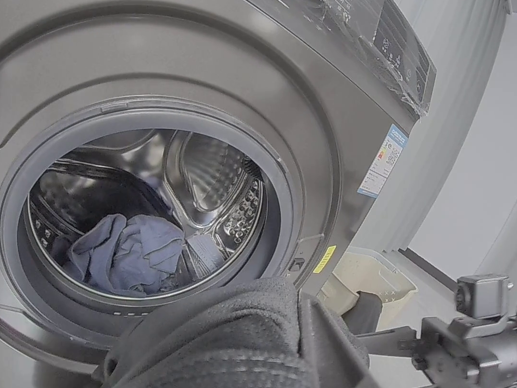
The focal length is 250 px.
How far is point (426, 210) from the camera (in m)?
2.27
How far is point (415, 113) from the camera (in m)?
0.35
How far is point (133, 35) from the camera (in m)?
0.15
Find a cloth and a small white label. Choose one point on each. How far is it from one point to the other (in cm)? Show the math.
Cloth: pixel (123, 258), depth: about 37.3 cm
Small white label: pixel (379, 171), depth: about 36.6 cm
Offset in the image plane: about 45.4 cm
Depth offset = 37.3 - 36.6 = 0.7 cm
Distance = sqrt(offset in the image plane^2 + depth offset^2) = sqrt(45.4^2 + 0.7^2) = 45.4 cm
